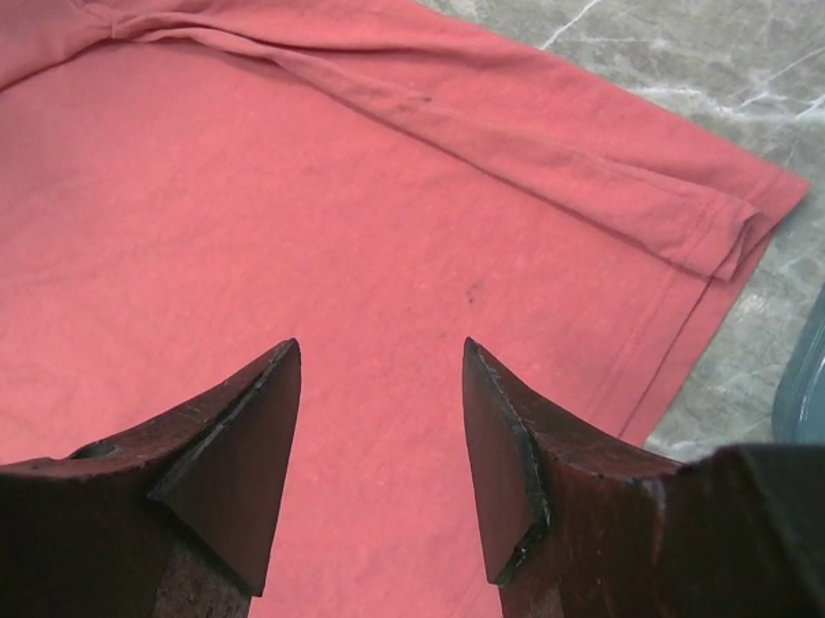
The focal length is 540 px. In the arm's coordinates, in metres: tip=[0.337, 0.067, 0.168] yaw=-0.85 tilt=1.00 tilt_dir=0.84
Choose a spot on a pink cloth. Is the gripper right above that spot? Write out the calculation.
Pink cloth: at (212, 162)
Where the gripper would land: (443, 352)
Gap right in the image ≈ -0.144 m
Gap up in the image ≈ 0.118 m
Image right, in the arm's axes = (cos(yaw), sin(yaw)) = (cos(-0.85), sin(-0.85)) = (0.660, -0.751)
Image up, in the arm's axes = (-sin(yaw), cos(yaw)) = (0.751, 0.660)
Move = gap right · image right + gap up · image up = -0.144 · (0.660, -0.751) + 0.118 · (0.751, 0.660) = (-0.006, 0.186) m
Goal = tip + move = (0.337, 0.067) + (-0.006, 0.186) = (0.331, 0.253) m
Distance to move = √((-0.006)² + 0.186²) = 0.186 m
Lined up (within 0.02 m)? 0.186 ≥ 0.02, so no
